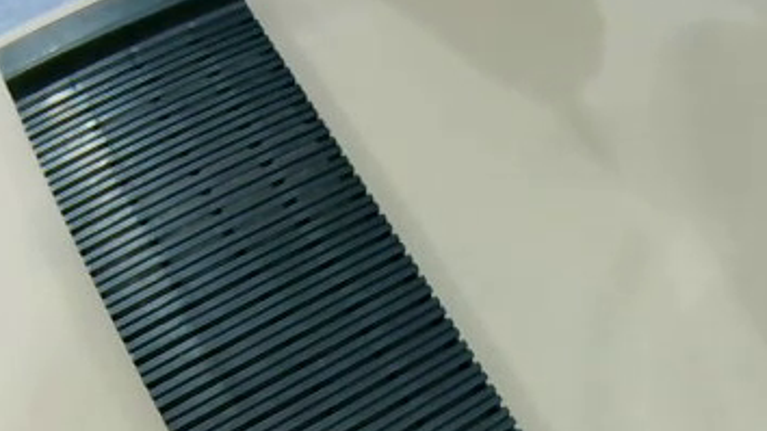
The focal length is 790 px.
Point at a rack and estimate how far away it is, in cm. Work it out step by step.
Position in the image: (278, 354)
Edge pixels: (159, 408), (408, 255)
Apparent size = sqrt((408 - 159)^2 + (408 - 255)^2) = 292 px
Physical size ≈ 17.6 cm
Depth = focal length * physical size / apparent size = 790 * 17.6 / 292 = 47.6 cm
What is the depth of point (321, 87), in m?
0.536
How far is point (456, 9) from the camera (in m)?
0.576
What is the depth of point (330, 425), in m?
0.443
